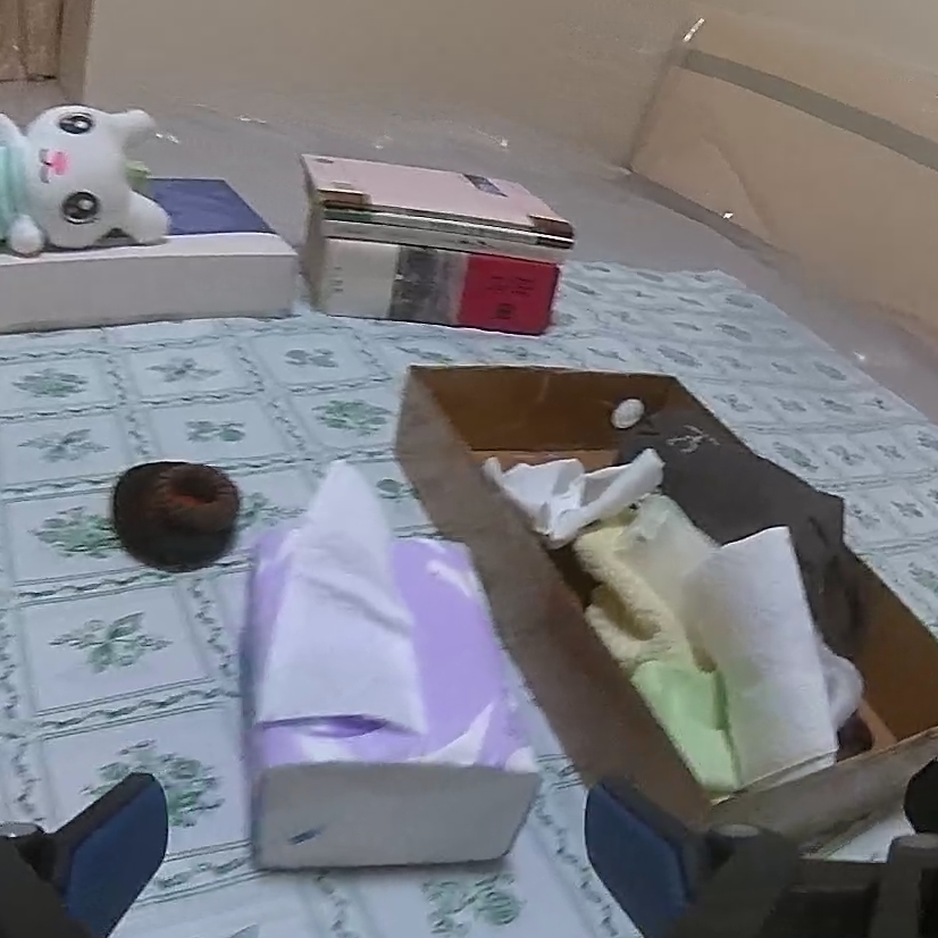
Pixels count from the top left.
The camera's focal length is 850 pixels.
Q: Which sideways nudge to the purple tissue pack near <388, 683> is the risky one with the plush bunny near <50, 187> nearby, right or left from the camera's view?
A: left
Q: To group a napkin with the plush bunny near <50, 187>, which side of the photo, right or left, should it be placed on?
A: left
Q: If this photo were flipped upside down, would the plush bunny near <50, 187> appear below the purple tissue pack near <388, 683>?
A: yes
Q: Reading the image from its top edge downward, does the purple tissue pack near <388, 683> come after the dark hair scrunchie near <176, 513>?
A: yes
